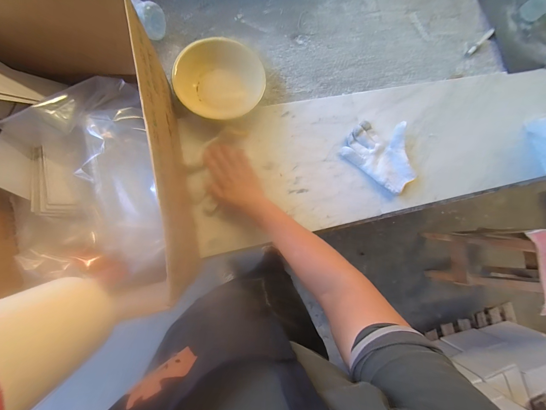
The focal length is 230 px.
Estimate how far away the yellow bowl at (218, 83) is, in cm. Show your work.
Edges: (171, 78), (265, 78)
Physical span across the line of sight ≈ 20.7 cm
Span in the image = 265 - 171 = 94 px
Distance = focal length × physical span / span in the image = 230 × 20.7 / 94 = 50.6 cm
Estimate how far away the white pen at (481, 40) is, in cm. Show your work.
Edges: (466, 56), (494, 29)
Physical span across the line of sight ≈ 10.5 cm
Span in the image = √((494 - 466)² + (56 - 29)²) = 39 px
Distance = focal length × physical span / span in the image = 230 × 10.5 / 39 = 61.9 cm
